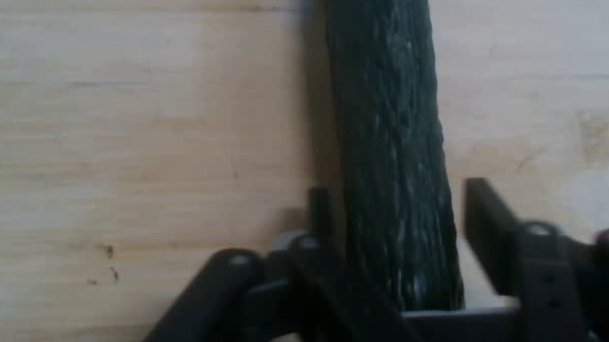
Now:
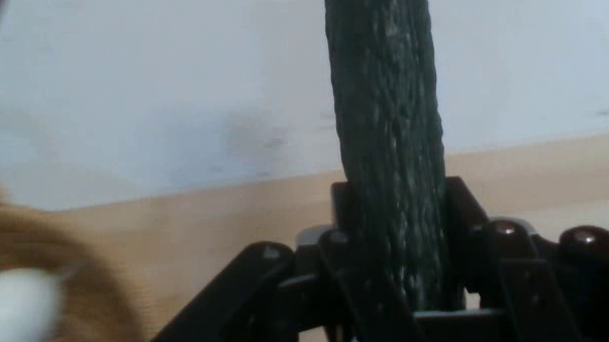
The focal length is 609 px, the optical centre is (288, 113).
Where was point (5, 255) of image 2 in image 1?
out of view
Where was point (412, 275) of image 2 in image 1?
moved
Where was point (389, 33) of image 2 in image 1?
moved
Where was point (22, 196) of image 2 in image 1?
out of view
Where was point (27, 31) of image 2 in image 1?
out of view
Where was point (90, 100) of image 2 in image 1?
out of view
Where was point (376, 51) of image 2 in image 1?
moved
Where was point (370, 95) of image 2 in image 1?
moved
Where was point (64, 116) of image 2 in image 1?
out of view
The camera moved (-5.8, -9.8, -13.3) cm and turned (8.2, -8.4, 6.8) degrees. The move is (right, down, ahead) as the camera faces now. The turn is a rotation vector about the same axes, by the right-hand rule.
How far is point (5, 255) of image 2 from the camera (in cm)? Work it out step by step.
In image 1: out of view, so can't triangulate
Depth ≈ 35.7 cm
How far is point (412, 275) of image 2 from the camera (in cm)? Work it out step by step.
In image 1: it moved, so can't triangulate
Depth ≈ 14.9 cm
